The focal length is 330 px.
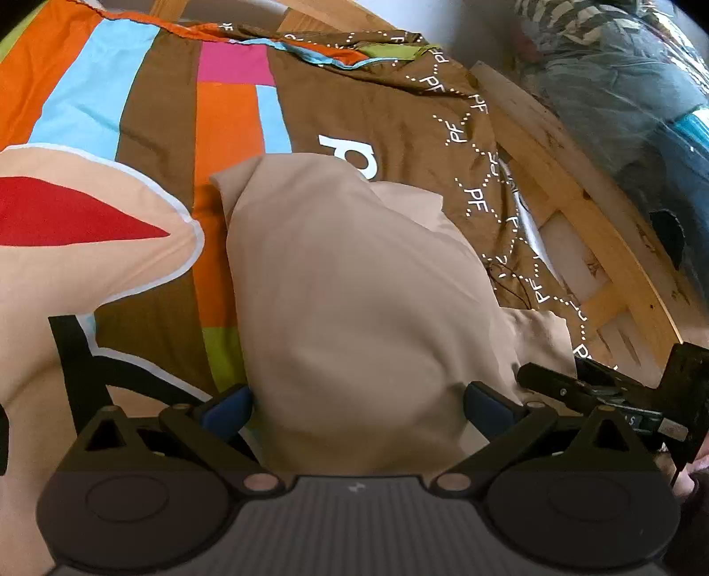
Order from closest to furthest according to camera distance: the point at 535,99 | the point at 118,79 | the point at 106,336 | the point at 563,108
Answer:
the point at 106,336 < the point at 118,79 < the point at 563,108 < the point at 535,99

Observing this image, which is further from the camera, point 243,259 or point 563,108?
point 563,108

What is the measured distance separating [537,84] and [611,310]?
40.5 cm

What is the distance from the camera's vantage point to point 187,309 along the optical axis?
176 mm

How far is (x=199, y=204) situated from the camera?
0.694 ft

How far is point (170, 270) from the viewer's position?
7.12 inches

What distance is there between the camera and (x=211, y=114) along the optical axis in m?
0.23

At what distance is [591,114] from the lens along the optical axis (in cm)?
33.6

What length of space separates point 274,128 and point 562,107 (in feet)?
1.49

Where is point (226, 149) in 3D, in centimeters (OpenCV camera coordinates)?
(-10.8, -13.0, 23.3)

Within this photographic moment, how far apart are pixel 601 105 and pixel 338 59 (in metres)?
0.39

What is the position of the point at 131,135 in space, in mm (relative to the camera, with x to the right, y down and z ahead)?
(-176, -134, 185)

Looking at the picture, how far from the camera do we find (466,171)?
38.1cm

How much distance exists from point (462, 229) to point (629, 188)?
29.3 centimetres

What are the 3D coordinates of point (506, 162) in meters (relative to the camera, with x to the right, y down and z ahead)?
(0.256, -0.251, 0.490)

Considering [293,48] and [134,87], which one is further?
[293,48]

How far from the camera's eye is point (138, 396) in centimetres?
13.2

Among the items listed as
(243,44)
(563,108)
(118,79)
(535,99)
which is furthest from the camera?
(535,99)

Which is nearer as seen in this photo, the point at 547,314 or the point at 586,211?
the point at 547,314

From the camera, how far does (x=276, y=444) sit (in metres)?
0.13

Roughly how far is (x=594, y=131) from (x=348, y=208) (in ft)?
1.50

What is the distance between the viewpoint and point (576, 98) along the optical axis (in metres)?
0.34
